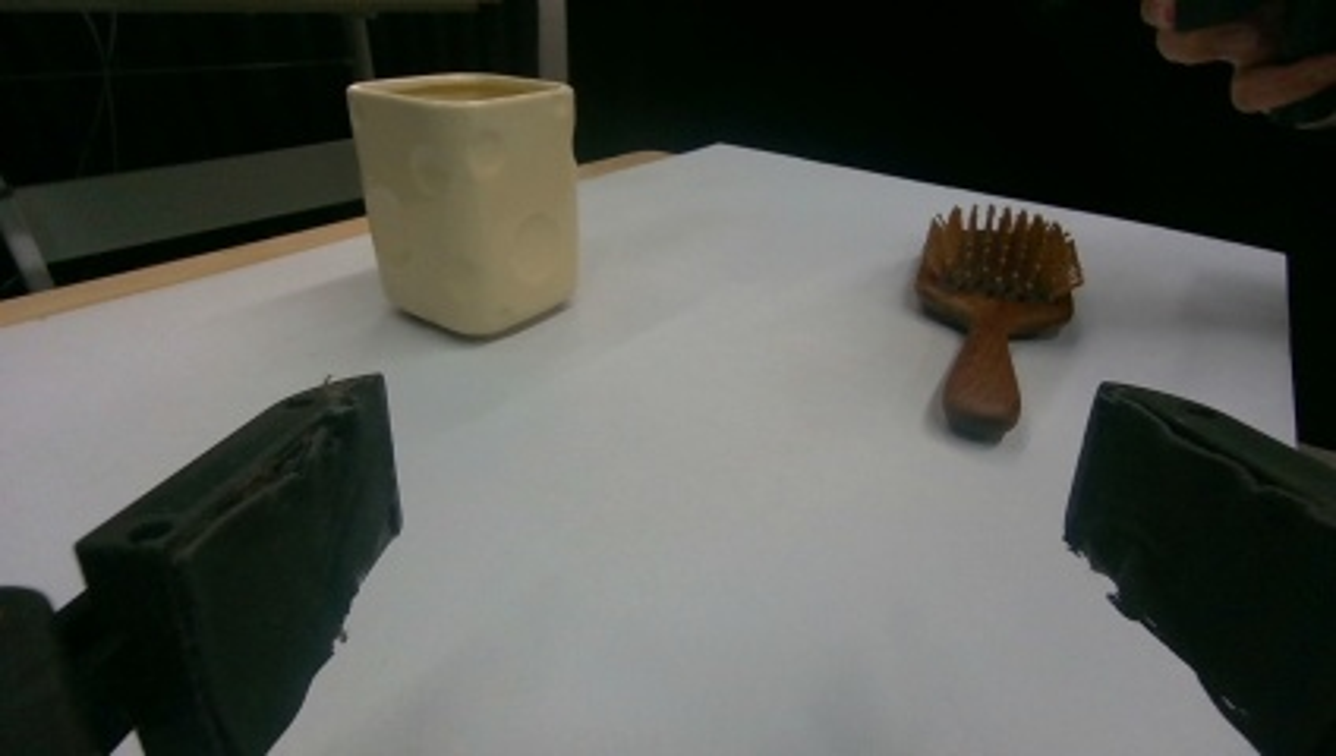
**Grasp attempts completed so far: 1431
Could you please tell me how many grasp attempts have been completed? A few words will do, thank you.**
1431 grasp attempts

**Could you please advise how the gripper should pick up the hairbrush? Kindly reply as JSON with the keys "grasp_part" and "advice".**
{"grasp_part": "handle", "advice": "Close the jaws gently across the sides of the handle and avoid pressing on the bristles."}

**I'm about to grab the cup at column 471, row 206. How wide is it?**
Roughly 9.8 cm.

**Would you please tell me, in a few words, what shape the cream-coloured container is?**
Boxy, with rounded corners

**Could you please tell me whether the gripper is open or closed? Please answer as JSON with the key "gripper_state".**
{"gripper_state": "open"}

